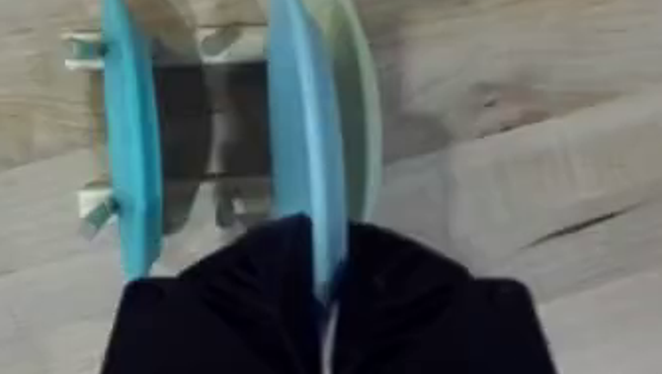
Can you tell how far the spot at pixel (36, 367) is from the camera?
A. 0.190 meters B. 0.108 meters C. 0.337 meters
C
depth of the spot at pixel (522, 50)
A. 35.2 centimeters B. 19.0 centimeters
A
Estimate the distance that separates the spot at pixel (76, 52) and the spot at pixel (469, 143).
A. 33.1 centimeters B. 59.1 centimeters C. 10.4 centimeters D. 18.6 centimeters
D
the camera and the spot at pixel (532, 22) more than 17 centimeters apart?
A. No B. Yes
B
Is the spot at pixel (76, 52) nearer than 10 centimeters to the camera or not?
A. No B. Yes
A
